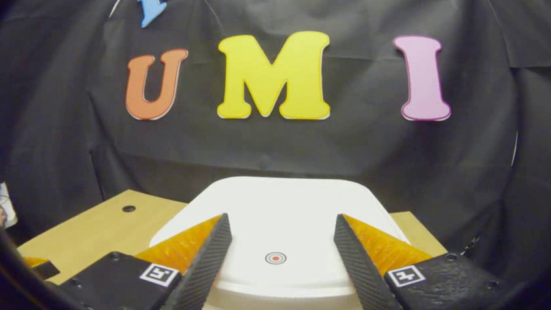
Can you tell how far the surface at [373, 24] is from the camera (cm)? about 47.6 centimeters
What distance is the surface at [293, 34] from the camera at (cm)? about 53.2 centimeters
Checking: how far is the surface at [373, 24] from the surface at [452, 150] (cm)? about 52.1 centimeters
